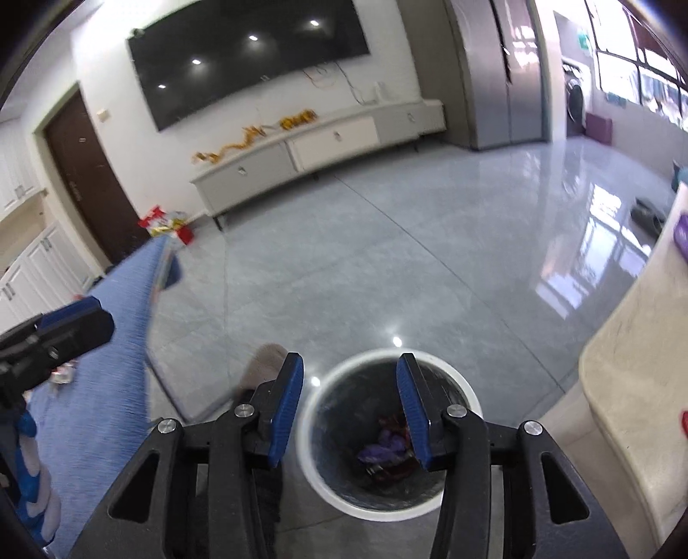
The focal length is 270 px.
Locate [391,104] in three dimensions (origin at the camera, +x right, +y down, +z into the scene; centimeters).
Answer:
(29.0, -129.2, 146.9)

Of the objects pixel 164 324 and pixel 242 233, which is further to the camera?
pixel 242 233

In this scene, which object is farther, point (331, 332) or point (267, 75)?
point (267, 75)

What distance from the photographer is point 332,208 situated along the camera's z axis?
132.8cm

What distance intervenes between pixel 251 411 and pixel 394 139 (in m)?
1.90

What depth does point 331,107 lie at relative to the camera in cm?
155.0

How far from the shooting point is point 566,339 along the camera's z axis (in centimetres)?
53.3

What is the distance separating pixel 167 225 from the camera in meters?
1.45

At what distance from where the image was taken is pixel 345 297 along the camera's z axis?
2.815 feet

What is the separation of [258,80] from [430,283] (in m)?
1.63

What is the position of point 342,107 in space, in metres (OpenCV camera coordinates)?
(-0.054, -1.334, 1.571)

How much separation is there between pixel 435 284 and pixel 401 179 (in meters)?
0.87

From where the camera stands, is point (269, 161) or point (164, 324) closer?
point (164, 324)

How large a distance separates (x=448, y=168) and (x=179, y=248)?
6.141 feet

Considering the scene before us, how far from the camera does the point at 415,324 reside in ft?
2.35

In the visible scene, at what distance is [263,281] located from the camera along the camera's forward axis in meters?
1.04

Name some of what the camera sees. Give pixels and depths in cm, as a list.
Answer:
- bin (471, 396): 30.1 cm

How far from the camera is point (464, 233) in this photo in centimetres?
94.3
